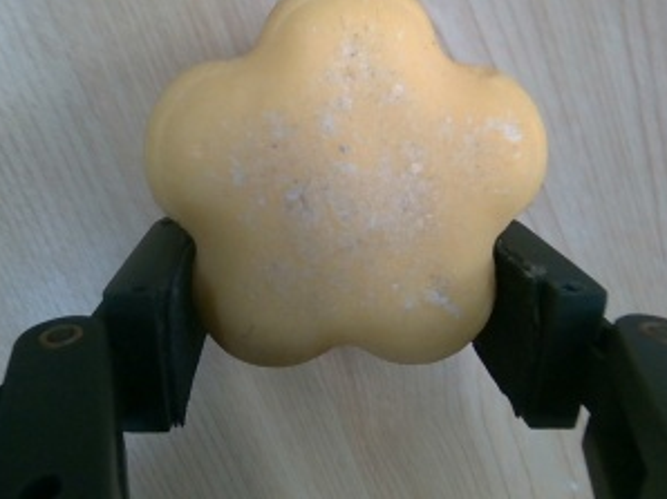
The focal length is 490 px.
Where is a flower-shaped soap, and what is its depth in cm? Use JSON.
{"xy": [348, 151], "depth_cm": 7.1}
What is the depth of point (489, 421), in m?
0.128
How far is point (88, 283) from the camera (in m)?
0.115
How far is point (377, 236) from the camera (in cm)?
7.5
